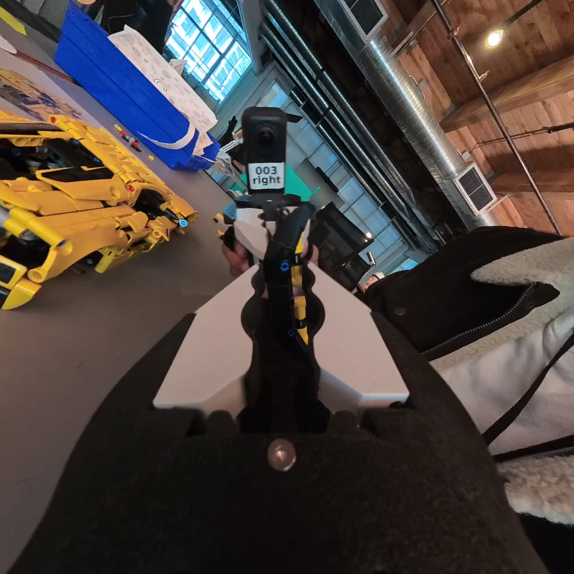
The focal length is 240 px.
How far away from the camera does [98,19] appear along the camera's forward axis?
1338mm

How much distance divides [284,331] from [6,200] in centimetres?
15.3

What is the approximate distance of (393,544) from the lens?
39 millimetres

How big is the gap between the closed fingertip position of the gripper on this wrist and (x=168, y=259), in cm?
19.0

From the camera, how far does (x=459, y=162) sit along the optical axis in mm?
3316

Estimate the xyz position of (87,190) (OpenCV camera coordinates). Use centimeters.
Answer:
(-13.1, -6.3, 15.8)

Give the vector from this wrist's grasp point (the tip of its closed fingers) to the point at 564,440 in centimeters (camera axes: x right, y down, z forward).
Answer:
(23.2, 14.2, 4.8)

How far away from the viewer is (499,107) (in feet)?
8.502

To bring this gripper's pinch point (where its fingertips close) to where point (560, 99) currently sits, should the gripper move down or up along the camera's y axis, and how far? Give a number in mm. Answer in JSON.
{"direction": "up", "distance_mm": 1882}

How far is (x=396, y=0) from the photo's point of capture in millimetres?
3034

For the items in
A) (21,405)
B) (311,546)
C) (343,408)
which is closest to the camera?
(311,546)

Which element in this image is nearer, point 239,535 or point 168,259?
point 239,535

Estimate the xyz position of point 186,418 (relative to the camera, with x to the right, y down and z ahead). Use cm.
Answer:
(-2.5, 3.3, 6.0)

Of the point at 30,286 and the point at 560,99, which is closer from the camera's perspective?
the point at 30,286

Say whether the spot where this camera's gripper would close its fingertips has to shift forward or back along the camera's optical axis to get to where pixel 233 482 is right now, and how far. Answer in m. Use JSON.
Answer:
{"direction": "back", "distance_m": 0.107}

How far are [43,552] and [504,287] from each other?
39.9 cm

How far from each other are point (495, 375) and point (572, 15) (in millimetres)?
3552

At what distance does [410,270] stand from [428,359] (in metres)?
0.161

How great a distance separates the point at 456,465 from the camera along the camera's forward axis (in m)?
0.052

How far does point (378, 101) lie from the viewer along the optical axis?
439.8 cm

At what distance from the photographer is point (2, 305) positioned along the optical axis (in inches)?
4.97

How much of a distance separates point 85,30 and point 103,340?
2.024ft

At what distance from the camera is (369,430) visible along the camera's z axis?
62 mm

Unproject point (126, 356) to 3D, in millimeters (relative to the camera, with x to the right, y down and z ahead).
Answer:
(-108, 47, 162)

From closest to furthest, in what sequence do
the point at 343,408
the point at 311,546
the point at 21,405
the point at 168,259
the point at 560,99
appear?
the point at 311,546 → the point at 343,408 → the point at 21,405 → the point at 168,259 → the point at 560,99

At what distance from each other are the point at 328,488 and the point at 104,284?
0.213 m
